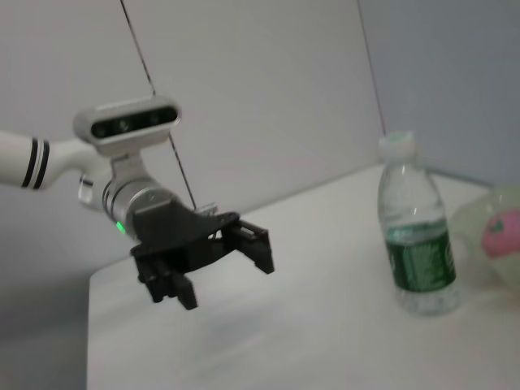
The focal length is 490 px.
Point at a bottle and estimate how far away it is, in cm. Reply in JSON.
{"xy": [418, 244], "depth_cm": 45.1}
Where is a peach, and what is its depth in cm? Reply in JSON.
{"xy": [504, 231], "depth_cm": 49.0}
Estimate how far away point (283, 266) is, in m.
0.671
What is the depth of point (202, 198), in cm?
90.5
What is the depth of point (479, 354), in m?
0.413
